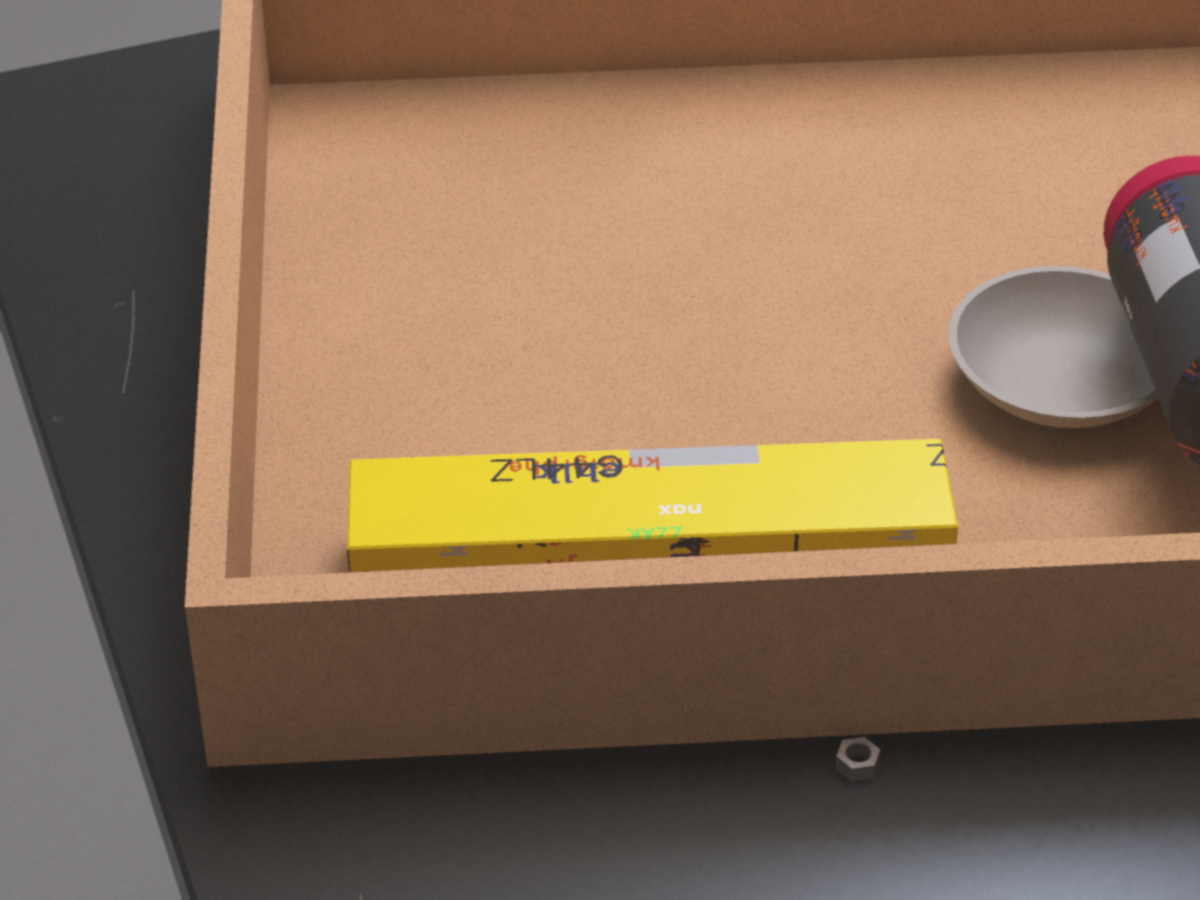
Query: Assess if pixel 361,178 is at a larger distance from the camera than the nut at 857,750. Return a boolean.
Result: True
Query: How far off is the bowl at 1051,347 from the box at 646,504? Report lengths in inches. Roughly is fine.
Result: ~8 inches.
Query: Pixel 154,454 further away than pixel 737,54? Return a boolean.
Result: False
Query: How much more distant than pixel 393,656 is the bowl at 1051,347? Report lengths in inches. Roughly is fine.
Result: ~7 inches.
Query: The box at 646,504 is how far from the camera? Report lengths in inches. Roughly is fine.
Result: ~41 inches.
